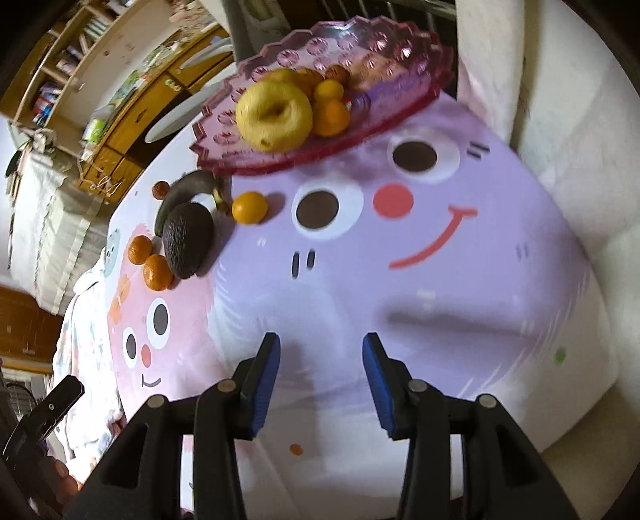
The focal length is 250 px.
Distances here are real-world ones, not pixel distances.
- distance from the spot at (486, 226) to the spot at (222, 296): 9.6 inches.
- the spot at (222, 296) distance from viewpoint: 9.1 inches.
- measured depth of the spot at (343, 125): 7.7 inches.
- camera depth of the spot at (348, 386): 6.6 inches.
